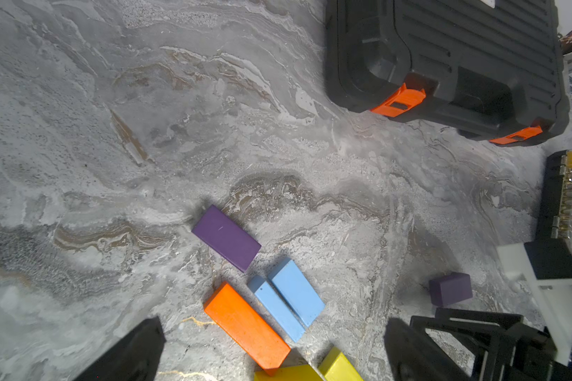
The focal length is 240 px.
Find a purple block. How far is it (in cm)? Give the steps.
Position in the image: (216, 229)
Edges: (201, 218), (253, 258)
Apparent size = sqrt((253 - 201)^2 + (258 - 218)^2) = 66 px
Physical size: about 5.9 cm
Distance = focal length * physical size / apparent size = 240 * 5.9 / 66 = 21.5 cm
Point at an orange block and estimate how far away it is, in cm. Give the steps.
Position in the image: (230, 311)
Edges: (213, 294), (281, 363)
Apparent size = sqrt((281 - 213)^2 + (363 - 294)^2) = 97 px
Physical size: about 9.0 cm
Distance = focal length * physical size / apparent size = 240 * 9.0 / 97 = 22.3 cm
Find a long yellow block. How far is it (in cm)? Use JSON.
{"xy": [340, 374], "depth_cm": 24.1}
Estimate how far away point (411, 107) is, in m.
0.266
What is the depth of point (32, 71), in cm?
18.9
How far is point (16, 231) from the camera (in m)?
0.176
